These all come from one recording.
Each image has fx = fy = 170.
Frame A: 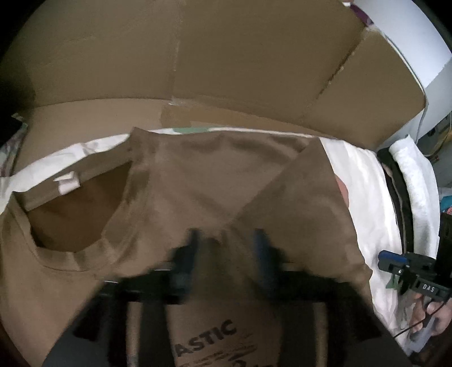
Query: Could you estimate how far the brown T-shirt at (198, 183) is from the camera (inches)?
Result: It's about 6.6 inches away.
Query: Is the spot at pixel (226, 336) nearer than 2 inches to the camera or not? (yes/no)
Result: no
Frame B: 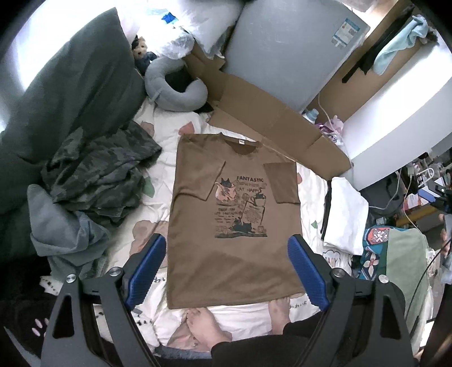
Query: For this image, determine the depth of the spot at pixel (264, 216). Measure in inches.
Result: Somewhere near 27.0 inches.
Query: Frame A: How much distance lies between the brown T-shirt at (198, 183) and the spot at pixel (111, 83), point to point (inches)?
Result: About 7.5 inches apart.
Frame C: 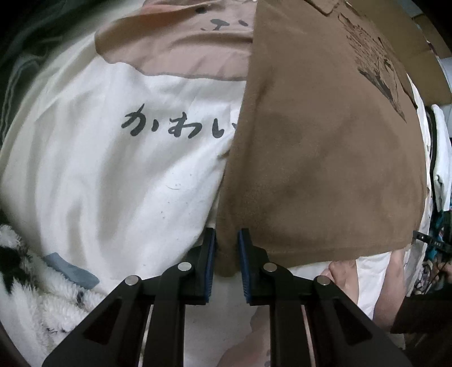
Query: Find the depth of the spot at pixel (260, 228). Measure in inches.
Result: The depth is 4.8 inches.
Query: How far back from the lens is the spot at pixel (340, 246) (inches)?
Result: Maybe 5.4 inches.
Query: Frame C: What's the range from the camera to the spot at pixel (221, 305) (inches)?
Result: That's 4.4 inches.
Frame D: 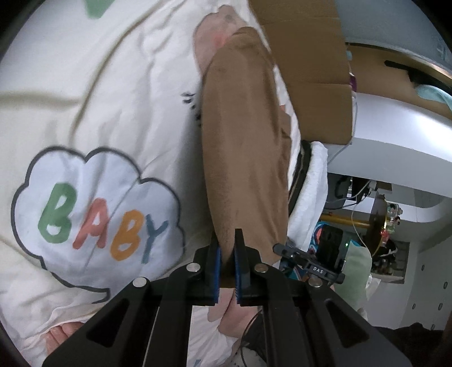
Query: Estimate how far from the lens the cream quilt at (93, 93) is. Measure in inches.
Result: Estimated at 3.0 inches.
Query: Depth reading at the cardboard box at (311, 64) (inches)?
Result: It's 13.2 inches away.
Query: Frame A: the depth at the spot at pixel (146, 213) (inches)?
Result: I'd say 5.7 inches.
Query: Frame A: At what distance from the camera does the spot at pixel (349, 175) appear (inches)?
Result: The depth is 9.9 inches.
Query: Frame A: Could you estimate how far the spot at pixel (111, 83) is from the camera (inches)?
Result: It's about 6.5 inches away.
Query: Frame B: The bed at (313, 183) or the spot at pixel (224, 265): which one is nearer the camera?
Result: The spot at pixel (224, 265), by the look of it.
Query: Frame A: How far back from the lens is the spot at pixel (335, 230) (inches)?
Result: 7.0 inches.
